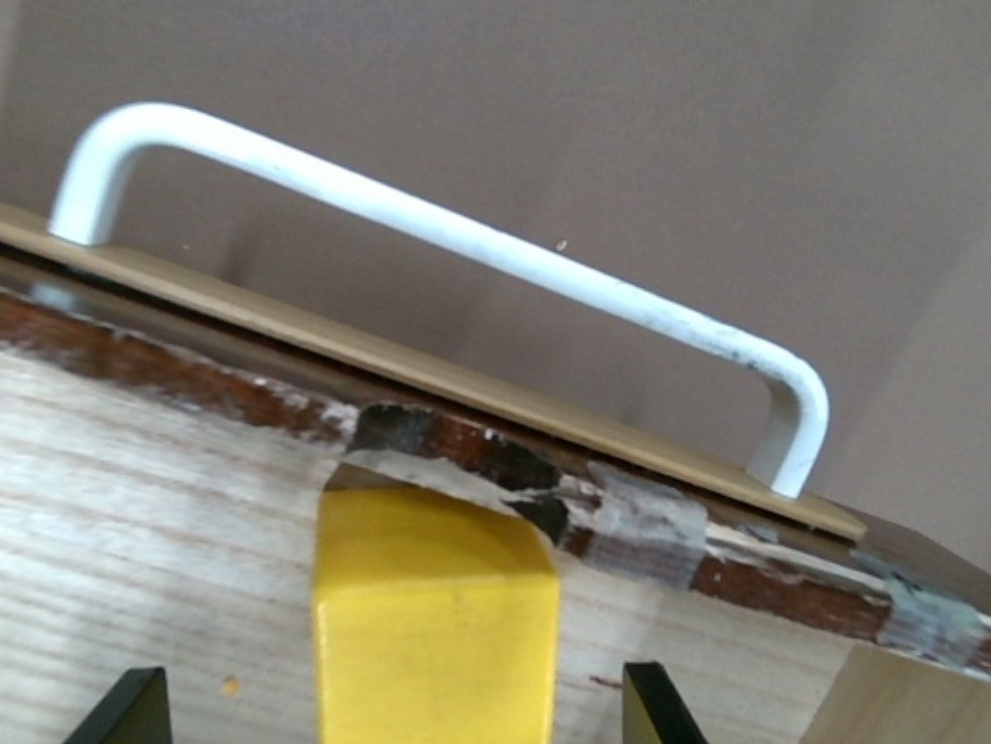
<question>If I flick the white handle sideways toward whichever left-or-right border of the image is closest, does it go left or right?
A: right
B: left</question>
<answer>B</answer>
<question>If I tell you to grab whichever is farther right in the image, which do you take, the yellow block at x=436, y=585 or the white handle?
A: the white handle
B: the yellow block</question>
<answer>B</answer>
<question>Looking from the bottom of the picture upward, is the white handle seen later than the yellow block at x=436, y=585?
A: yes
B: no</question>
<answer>A</answer>
